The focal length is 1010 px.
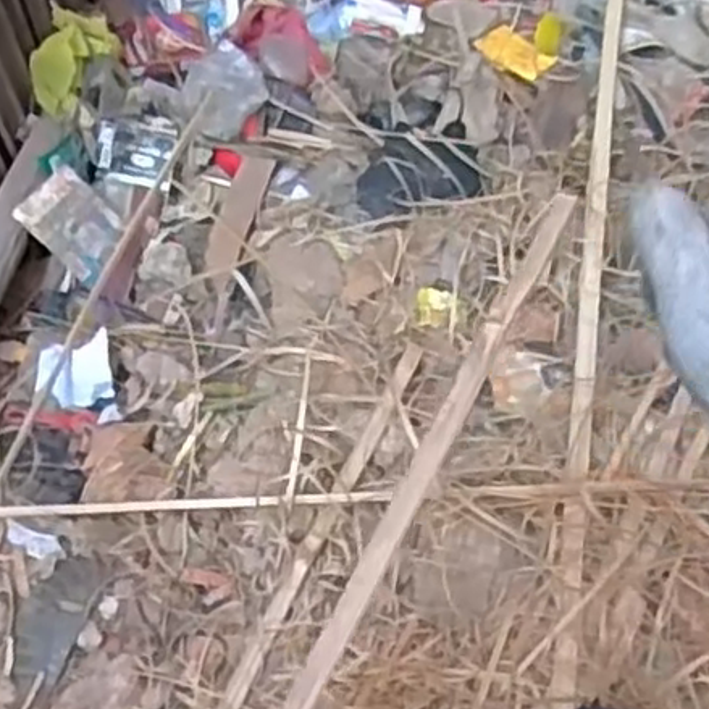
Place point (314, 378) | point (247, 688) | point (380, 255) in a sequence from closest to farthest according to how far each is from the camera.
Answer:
point (247, 688)
point (314, 378)
point (380, 255)

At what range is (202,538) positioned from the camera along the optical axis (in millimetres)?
852

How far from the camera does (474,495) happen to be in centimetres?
82.1

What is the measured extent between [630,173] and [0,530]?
26.79 inches

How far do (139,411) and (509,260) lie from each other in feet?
1.20

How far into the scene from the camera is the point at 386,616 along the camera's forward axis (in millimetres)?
806

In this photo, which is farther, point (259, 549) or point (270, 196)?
point (270, 196)

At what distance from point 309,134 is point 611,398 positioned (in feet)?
1.33

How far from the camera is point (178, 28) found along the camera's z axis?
1.10m

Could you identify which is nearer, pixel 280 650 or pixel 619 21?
pixel 280 650

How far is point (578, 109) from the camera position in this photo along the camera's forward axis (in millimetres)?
1052

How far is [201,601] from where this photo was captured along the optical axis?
823 millimetres

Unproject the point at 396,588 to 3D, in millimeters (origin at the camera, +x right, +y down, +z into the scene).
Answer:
(34, 192, 819)

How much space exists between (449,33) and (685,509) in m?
0.56

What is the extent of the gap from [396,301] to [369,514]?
21.7cm

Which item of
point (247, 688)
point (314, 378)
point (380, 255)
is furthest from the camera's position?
point (380, 255)

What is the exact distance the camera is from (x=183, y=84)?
41.01 inches

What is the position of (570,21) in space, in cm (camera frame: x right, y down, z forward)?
(23.4, -35.8, 110.3)

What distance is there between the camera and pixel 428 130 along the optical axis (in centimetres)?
101.7

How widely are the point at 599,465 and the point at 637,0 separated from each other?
57.2cm

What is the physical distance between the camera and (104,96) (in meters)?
1.04

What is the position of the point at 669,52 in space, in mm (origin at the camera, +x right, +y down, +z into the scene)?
(347, -333, 1120)
